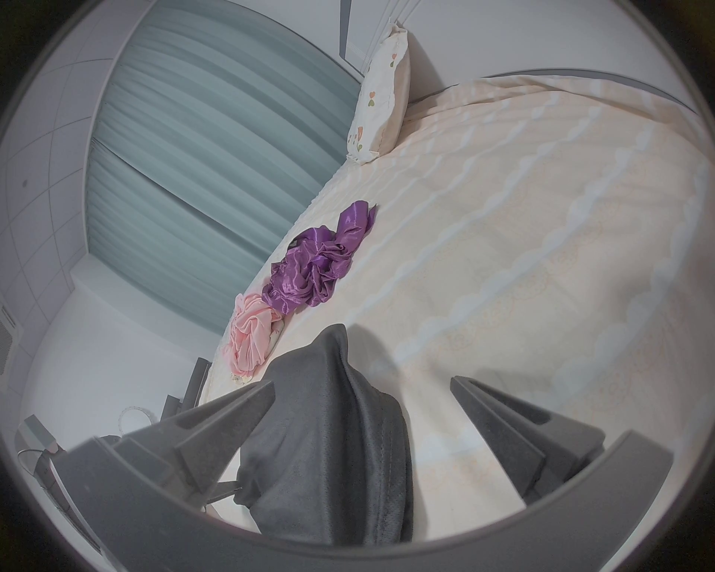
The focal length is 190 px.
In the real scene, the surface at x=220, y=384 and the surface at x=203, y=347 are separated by 2.28 m, point to point.
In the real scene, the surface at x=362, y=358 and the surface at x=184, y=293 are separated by 2.77 m, point to point.
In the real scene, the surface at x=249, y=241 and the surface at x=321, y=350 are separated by 1.81 m, point to point.
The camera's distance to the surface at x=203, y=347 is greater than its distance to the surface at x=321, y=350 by 2.06 m.
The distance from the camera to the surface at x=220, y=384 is 0.66 m.
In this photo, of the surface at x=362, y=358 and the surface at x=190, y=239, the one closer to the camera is the surface at x=362, y=358.
